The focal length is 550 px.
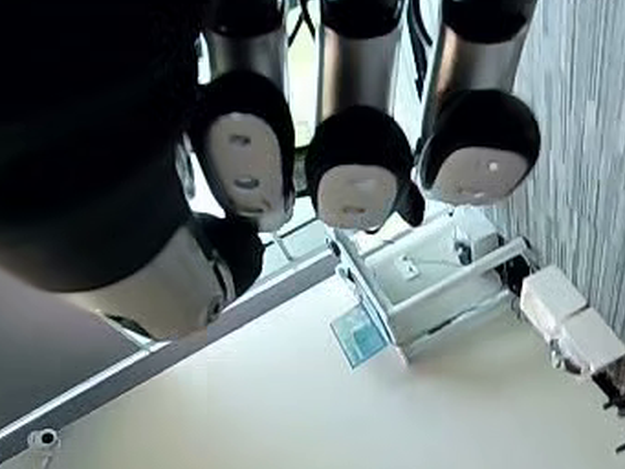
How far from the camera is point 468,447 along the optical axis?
104.00 inches

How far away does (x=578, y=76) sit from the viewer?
1640mm

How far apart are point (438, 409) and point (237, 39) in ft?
9.616

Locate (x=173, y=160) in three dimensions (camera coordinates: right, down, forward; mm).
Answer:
(-21, -11, 86)

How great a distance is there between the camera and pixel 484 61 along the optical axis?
106 mm

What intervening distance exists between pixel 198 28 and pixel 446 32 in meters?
0.049

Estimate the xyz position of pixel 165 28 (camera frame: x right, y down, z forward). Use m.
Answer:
(-0.018, -0.025, 0.071)

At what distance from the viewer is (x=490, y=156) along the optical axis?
12.1 centimetres

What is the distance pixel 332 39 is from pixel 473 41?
0.091 ft

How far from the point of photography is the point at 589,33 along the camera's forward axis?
151.4 cm

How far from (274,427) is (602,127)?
224.2 centimetres

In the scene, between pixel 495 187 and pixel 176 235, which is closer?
pixel 176 235

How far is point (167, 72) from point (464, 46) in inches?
2.22

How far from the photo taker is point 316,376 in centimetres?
314.1

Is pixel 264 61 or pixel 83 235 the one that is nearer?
pixel 83 235

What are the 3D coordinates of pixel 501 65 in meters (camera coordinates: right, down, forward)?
(0.036, -0.032, 0.109)

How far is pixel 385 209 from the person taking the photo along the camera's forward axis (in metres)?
0.132

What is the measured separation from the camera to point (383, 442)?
279.3 cm

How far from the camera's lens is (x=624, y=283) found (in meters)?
1.994

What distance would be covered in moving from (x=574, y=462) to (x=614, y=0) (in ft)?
6.514
